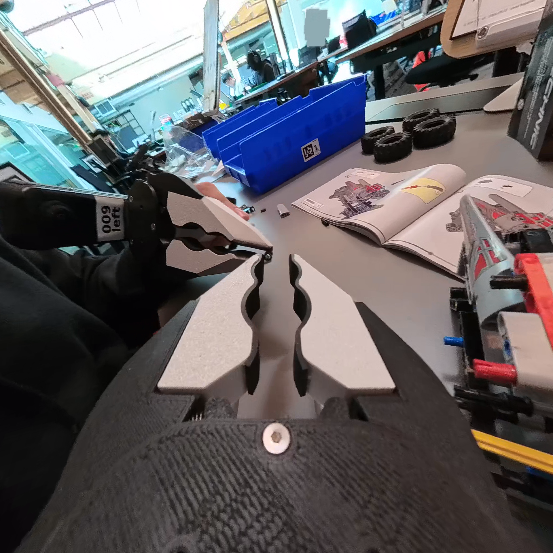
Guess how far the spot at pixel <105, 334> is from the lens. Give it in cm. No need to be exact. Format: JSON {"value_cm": 27}
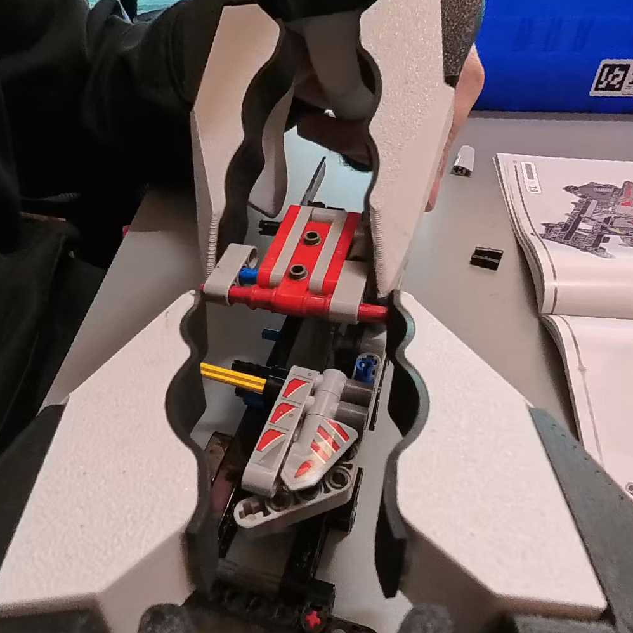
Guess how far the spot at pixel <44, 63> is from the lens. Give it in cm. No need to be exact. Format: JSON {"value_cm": 34}
